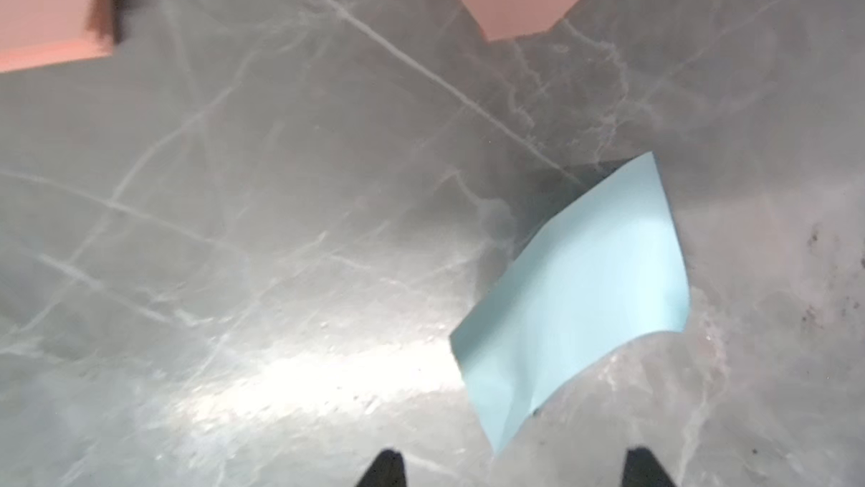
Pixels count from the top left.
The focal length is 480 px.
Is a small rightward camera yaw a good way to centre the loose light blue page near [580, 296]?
yes
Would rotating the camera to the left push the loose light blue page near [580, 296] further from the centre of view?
yes
